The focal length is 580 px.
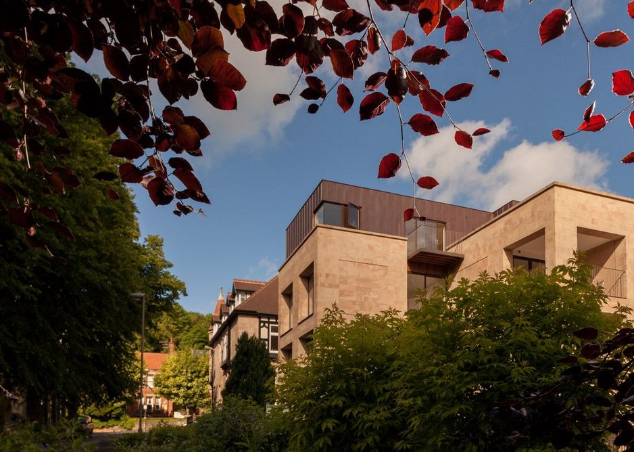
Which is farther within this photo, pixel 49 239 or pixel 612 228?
pixel 612 228

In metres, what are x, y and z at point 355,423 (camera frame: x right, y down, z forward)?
(0.64, 3.32, 9.80)

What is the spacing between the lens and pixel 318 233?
2267 centimetres

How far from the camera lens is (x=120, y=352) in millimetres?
22016

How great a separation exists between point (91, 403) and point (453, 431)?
16.9 meters

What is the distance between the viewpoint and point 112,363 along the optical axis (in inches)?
832

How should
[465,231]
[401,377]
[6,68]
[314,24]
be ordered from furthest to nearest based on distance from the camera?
[465,231] > [401,377] > [6,68] > [314,24]

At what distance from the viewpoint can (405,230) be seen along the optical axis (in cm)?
2534

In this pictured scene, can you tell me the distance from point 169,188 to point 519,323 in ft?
21.4

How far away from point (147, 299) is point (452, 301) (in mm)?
21154

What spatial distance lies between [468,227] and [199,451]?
1986cm

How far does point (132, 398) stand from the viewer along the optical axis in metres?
22.8

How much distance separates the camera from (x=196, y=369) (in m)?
63.7

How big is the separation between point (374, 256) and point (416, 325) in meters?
13.6

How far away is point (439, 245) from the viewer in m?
24.7

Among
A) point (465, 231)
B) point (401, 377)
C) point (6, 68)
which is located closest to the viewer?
point (6, 68)

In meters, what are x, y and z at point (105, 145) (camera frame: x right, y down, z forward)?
(-7.34, -2.80, 20.12)

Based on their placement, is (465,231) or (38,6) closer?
(38,6)

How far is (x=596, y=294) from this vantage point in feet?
27.5

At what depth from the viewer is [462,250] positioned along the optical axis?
22875 millimetres

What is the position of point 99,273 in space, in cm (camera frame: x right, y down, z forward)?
(-686, 148, 1833)

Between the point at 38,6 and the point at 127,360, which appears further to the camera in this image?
the point at 127,360

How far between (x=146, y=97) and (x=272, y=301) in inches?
1525
